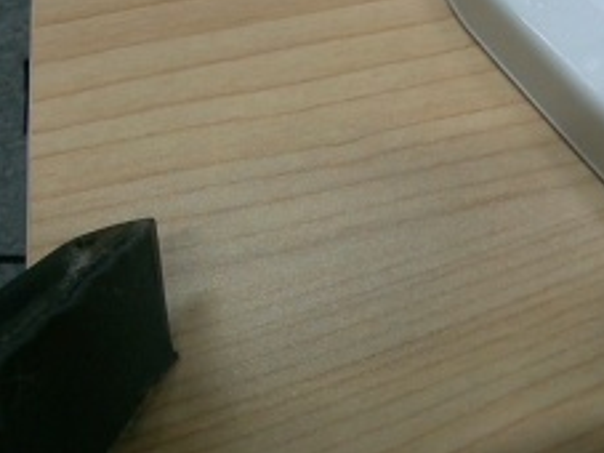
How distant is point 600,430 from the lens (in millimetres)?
88

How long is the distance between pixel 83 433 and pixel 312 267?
4.8cm

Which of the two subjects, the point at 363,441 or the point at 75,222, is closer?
the point at 363,441

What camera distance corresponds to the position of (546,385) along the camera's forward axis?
9.2 cm

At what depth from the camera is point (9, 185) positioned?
848mm

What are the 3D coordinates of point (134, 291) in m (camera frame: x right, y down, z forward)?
(-0.022, 0.009, 0.080)

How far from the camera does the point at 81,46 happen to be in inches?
5.30

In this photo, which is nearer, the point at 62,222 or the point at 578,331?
the point at 578,331

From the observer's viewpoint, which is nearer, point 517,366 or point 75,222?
point 517,366

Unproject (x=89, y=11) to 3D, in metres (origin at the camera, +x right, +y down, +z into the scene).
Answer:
(-0.047, -0.048, 0.139)

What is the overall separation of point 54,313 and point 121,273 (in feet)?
0.040

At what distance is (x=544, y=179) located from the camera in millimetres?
107

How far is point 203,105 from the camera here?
12.4 cm

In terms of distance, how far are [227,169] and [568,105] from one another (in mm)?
68

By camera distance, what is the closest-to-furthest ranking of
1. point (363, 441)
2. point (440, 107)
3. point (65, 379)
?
point (65, 379)
point (363, 441)
point (440, 107)

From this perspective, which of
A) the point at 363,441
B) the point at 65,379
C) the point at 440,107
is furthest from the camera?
the point at 440,107

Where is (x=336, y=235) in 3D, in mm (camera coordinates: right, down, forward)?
(7, 2, 109)

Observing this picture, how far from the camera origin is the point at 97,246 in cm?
8.0

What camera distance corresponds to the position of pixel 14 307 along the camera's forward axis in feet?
0.222

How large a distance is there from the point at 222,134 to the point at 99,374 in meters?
0.060

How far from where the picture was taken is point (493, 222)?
4.13 inches

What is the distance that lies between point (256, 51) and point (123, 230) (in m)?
0.061
